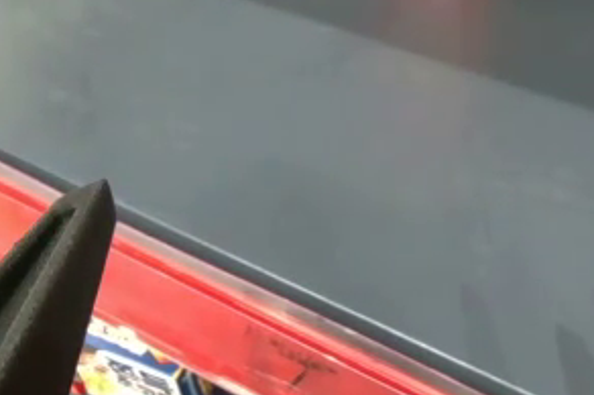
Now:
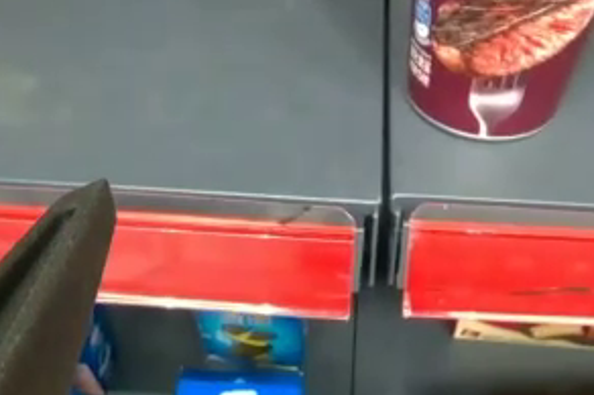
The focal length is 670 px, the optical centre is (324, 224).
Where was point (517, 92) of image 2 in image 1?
out of view
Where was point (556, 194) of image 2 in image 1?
out of view
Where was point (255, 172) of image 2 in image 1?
out of view
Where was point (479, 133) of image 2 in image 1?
out of view
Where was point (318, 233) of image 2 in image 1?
out of view
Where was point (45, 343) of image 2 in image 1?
on the gripper
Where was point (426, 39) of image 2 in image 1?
out of view
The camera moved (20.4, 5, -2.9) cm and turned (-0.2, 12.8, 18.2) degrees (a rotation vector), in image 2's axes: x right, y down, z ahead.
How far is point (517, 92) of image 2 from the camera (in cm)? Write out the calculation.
In image 1: out of view, so can't triangulate
Estimated depth ≈ 24.6 cm
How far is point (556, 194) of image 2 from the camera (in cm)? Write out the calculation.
In image 1: out of view, so can't triangulate
Estimated depth ≈ 24.8 cm
